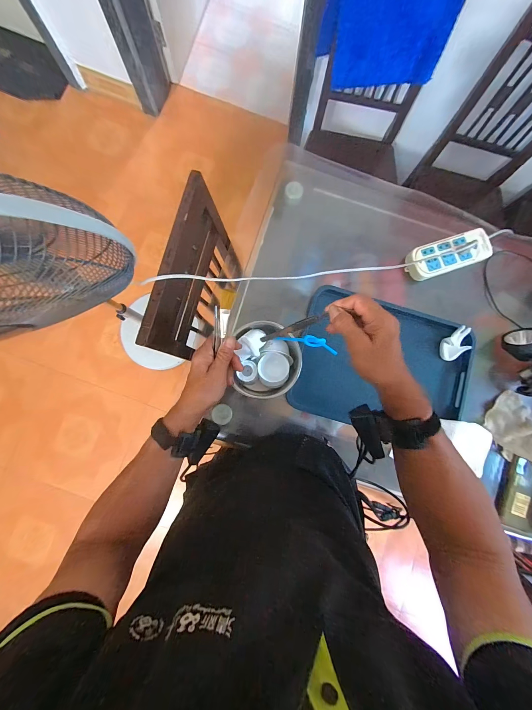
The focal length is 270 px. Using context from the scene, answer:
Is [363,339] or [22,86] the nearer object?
[363,339]

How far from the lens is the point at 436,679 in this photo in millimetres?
240

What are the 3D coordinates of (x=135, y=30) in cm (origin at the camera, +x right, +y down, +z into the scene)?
(-57.0, -141.8, 118.2)

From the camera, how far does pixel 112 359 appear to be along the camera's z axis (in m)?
1.357

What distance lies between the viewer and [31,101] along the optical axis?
56.12 inches

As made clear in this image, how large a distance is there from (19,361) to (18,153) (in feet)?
3.254

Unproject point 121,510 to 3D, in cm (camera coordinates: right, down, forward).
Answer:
(-18.6, 20.0, 34.6)

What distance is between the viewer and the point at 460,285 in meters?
0.685

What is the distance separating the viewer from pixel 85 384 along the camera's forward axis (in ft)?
4.394

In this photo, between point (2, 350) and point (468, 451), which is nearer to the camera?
point (468, 451)

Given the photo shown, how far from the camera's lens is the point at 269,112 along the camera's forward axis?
1.714 meters

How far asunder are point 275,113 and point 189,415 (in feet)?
6.914

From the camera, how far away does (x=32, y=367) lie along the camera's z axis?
53.01 inches

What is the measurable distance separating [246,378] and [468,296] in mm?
605

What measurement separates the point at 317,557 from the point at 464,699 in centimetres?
17.3

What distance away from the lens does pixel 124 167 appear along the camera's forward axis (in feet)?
4.711

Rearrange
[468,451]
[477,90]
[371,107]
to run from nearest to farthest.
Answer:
[468,451], [477,90], [371,107]

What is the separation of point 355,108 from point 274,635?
1.588 metres

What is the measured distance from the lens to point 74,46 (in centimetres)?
132.3

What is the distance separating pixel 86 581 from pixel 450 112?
1.621 metres

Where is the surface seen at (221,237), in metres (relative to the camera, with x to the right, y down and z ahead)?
(-0.108, -0.282, 0.648)

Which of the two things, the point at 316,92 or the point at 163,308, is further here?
the point at 316,92

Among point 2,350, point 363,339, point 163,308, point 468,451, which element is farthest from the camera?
point 2,350
